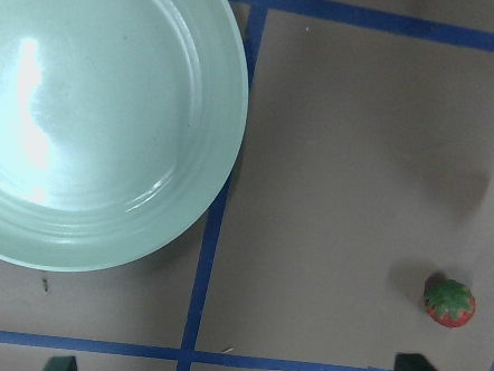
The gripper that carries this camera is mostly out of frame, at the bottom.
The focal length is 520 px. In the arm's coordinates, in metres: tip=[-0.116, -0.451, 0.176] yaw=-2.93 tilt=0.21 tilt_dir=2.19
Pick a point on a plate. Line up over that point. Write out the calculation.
Plate: pixel (57, 114)
Going straight down, the gripper lands at: (199, 207)
Offset right in the image ≈ -0.077 m
Offset up in the image ≈ 0.053 m
Image right, in the arm's axes = (cos(yaw), sin(yaw)) = (cos(-2.93), sin(-2.93)) = (-0.978, -0.210)
Image up, in the arm's axes = (-sin(yaw), cos(yaw)) = (0.210, -0.978)
Move = offset right × image right + offset up × image up = -0.077 × (-0.978, -0.210) + 0.053 × (0.210, -0.978) = (0.086, -0.036) m
New position = tip + move = (-0.116, -0.451) + (0.086, -0.036) = (-0.030, -0.487) m
Length of the move = √(0.086² + (-0.036)²) = 0.093 m
Already lined up (within 0.02 m)? 0.093 ≥ 0.02, so no
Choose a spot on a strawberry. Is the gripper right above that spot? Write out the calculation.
Strawberry: pixel (449, 303)
Going straight down, the gripper lands at: (199, 207)
Offset right in the image ≈ 0.160 m
Offset up in the image ≈ -0.074 m
Image right, in the arm's axes = (cos(yaw), sin(yaw)) = (cos(-2.93), sin(-2.93)) = (-0.978, -0.210)
Image up, in the arm's axes = (-sin(yaw), cos(yaw)) = (0.210, -0.978)
Move = offset right × image right + offset up × image up = 0.160 × (-0.978, -0.210) + (-0.074) × (0.210, -0.978) = (-0.172, 0.039) m
New position = tip + move = (-0.116, -0.451) + (-0.172, 0.039) = (-0.288, -0.412) m
Length of the move = √((-0.172)² + 0.039²) = 0.176 m
Lined up (within 0.02 m)? 0.176 ≥ 0.02, so no
